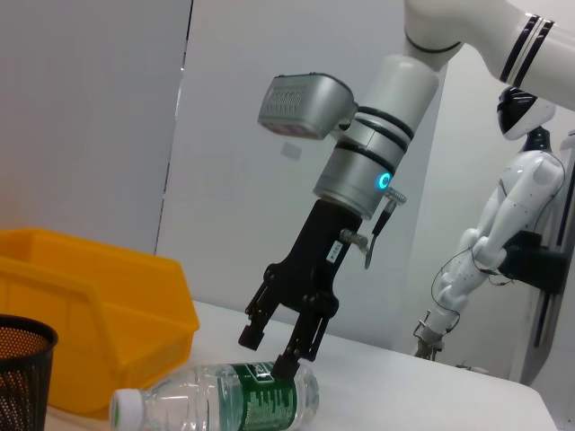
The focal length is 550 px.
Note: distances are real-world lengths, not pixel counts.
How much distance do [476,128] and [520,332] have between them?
0.952 m

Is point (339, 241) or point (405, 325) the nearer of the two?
point (339, 241)

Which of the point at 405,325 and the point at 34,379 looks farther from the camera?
the point at 405,325

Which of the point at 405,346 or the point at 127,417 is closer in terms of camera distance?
the point at 127,417

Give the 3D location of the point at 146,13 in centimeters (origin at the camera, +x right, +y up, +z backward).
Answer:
(-18.3, 27.9, -75.0)

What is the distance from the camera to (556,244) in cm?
197.6

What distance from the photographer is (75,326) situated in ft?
1.472

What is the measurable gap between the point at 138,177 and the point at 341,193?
41.8 centimetres

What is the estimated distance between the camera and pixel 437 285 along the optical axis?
2.049 m

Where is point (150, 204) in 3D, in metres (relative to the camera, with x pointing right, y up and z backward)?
(-0.206, 0.021, -0.861)

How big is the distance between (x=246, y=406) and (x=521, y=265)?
1.746 meters

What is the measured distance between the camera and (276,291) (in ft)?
1.613

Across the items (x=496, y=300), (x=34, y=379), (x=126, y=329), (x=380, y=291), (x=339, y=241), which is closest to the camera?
(x=34, y=379)

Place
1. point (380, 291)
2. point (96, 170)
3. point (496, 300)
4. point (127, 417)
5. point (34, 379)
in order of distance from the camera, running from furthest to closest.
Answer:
point (496, 300), point (380, 291), point (96, 170), point (127, 417), point (34, 379)

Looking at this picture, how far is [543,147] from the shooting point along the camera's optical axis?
1948mm

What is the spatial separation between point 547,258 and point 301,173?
143.7 centimetres

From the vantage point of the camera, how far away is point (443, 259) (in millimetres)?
2575

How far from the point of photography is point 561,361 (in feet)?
6.205

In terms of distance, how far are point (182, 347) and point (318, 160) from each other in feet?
1.293

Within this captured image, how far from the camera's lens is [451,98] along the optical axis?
2544mm

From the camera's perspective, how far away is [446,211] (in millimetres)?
2558

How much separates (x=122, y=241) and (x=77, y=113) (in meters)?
0.220

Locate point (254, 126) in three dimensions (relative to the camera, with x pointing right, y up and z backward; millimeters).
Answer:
(-42, 143, -848)
